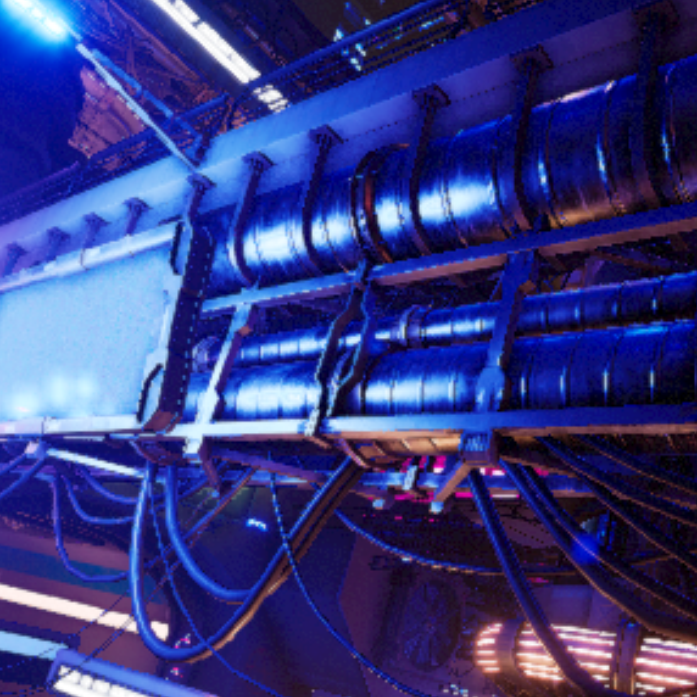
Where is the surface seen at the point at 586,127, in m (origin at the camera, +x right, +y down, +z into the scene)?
(2.55, -2.30, 8.23)

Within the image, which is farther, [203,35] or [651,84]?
[203,35]

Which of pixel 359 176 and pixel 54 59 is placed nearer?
pixel 359 176

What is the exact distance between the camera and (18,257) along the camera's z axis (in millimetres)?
18865

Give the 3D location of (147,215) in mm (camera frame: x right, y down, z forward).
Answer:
(-3611, -2384, 15737)

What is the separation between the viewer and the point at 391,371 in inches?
380

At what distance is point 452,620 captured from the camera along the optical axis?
33.0m

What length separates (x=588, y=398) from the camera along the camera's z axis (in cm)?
753

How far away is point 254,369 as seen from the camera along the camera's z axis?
12.0 metres

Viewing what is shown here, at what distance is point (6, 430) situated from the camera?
46.4 feet

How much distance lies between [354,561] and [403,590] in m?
2.53

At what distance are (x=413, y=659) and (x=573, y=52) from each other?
27.3 metres

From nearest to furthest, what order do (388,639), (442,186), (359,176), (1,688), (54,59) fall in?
1. (442,186)
2. (359,176)
3. (54,59)
4. (388,639)
5. (1,688)

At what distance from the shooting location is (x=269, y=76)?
1387cm

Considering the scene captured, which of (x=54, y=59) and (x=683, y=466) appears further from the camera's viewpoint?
(x=54, y=59)

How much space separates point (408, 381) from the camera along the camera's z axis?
9.35 m

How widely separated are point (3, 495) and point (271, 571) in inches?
321

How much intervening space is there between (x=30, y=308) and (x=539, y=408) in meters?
10.6

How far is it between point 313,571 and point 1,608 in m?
21.6

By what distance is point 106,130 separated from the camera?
5256cm

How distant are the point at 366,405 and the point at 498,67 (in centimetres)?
433

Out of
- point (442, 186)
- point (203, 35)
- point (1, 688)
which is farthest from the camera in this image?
point (203, 35)

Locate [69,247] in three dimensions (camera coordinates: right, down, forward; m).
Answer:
(-5.78, -2.03, 18.15)
